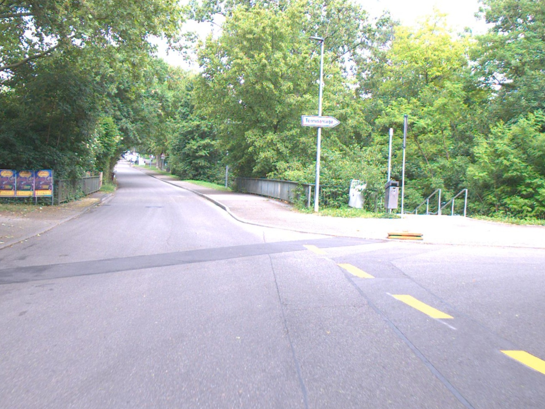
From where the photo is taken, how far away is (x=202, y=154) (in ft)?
259

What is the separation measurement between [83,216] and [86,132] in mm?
4547

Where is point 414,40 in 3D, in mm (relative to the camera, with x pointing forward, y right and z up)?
(50117, 10518, 11617)

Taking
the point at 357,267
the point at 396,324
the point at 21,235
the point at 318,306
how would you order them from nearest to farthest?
the point at 396,324, the point at 318,306, the point at 357,267, the point at 21,235

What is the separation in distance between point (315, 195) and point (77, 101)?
1002 centimetres

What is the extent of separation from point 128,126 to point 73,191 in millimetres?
24850

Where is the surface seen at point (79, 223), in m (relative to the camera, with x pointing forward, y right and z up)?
(19.75, -5.68, -0.53)

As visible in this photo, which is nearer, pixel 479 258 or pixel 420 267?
pixel 420 267

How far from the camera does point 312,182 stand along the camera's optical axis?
26844mm

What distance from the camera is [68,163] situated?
28243 millimetres

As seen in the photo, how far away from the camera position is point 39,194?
2675 centimetres

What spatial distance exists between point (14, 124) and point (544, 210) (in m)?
21.3

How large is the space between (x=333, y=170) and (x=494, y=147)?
6.90 metres

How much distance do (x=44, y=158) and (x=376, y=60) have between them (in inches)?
1617

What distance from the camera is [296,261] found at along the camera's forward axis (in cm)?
1212

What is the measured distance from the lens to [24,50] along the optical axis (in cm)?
3297

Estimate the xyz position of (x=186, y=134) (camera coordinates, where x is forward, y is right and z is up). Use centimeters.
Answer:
(7818, -1003, 780)

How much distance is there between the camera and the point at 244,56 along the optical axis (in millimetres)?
38759

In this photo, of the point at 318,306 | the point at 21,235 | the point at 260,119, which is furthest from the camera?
the point at 260,119

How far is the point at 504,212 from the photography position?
27732 mm

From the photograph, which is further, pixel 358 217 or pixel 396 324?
pixel 358 217

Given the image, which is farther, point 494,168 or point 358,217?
point 494,168

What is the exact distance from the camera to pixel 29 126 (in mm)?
26607
